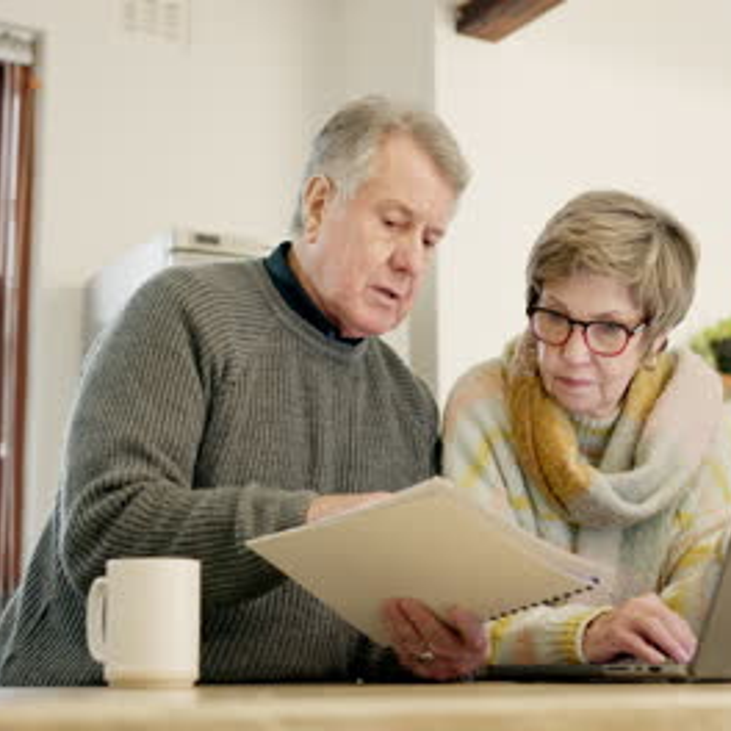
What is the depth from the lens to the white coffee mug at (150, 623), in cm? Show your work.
Edges: (143, 558), (143, 687)
Actual size across the line of sight ≈ 10.4 cm
Size in pixels = 687 - 558 = 129 px
Focal length ≈ 1410 px
Distance from the camera = focal length × actual size / size in pixels = 1410 × 10.4 / 129 = 113.7 cm
